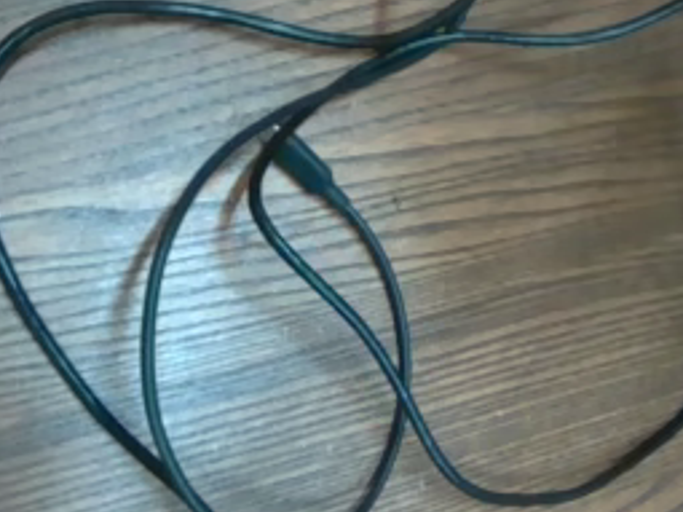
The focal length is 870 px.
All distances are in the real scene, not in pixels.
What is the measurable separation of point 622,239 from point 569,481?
0.104 m

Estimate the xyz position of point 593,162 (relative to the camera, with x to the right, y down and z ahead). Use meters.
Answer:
(0.107, -0.040, 0.370)

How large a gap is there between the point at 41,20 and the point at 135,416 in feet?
0.458

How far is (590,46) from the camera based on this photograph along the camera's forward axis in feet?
1.244

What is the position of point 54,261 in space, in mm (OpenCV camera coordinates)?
(-96, 2, 294)

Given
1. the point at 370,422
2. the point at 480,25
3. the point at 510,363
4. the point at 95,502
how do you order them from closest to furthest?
the point at 95,502, the point at 370,422, the point at 510,363, the point at 480,25

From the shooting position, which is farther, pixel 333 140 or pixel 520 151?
pixel 520 151

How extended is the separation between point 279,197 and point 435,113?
0.074 meters

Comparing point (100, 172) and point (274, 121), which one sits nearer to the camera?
point (100, 172)

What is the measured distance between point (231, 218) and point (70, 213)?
5.5cm

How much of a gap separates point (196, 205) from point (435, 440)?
0.402 feet

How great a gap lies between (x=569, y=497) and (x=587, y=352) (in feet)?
0.192

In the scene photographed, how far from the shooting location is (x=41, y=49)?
11.97 inches

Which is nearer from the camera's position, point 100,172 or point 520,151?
point 100,172

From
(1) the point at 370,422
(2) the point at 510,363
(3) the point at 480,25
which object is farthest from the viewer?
(3) the point at 480,25

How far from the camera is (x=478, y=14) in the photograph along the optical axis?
36.4 cm

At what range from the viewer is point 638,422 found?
356mm

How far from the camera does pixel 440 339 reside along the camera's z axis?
1.095 ft

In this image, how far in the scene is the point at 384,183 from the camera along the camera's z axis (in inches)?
13.27

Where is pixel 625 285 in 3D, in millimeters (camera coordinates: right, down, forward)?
(120, 13, 364)

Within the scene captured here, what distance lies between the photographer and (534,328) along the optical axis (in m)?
0.347

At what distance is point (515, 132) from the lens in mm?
360

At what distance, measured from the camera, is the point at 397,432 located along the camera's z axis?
32.0 centimetres
